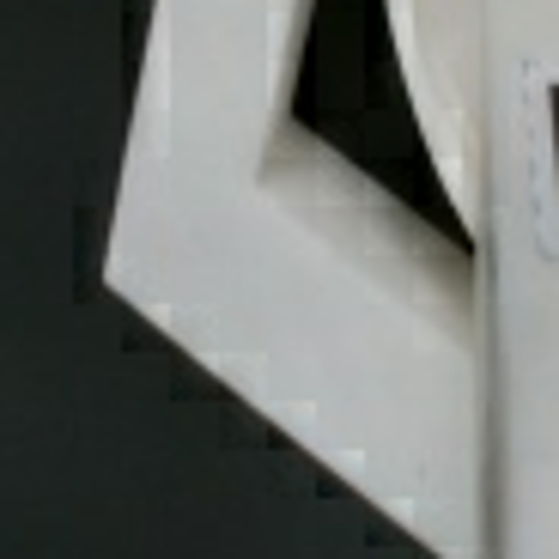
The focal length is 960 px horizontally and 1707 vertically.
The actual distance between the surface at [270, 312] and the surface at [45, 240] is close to 6 cm.
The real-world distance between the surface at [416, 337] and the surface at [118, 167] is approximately 7 cm.
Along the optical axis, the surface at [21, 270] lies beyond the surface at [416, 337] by 5 cm.
